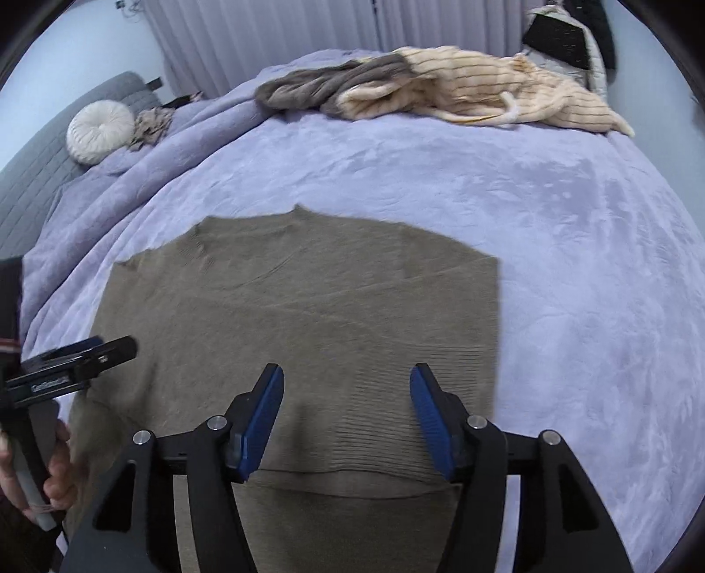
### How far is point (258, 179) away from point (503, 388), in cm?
34.6cm

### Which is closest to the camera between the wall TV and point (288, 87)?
no wall TV in view

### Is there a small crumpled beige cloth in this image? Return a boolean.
true

